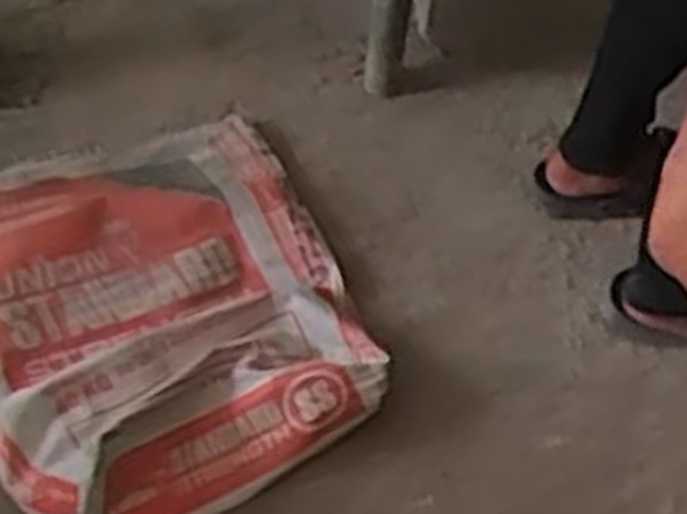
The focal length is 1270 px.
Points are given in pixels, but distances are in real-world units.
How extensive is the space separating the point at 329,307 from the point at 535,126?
0.423 m

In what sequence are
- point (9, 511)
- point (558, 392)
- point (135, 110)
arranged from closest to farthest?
point (9, 511) < point (558, 392) < point (135, 110)

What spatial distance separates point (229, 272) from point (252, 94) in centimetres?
28.9

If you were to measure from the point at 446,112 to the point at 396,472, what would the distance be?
0.546 metres

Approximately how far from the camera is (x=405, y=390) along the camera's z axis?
1.461 m

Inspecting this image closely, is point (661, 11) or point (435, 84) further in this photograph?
point (435, 84)

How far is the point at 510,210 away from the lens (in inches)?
63.72

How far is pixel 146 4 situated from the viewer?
1.789 m

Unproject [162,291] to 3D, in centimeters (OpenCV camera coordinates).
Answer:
(-21.0, 4.0, 149.4)

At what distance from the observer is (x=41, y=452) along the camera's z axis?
4.319ft

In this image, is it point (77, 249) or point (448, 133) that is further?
point (448, 133)

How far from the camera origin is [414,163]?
1.647m

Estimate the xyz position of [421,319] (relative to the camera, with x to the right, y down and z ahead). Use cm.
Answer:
(9.4, 7.5, 152.5)

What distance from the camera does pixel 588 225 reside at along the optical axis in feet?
5.295

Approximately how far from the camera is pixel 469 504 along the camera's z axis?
1.403 meters

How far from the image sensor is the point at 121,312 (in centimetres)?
147.3

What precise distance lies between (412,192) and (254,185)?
0.201 m

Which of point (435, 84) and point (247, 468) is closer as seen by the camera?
point (247, 468)

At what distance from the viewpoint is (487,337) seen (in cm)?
152.4

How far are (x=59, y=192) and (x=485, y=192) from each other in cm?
53.1

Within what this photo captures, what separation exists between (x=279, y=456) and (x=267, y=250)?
28.0cm

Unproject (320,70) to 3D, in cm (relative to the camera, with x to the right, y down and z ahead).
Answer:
(-3.2, -25.9, 175.3)

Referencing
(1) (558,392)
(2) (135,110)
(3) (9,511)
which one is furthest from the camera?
(2) (135,110)
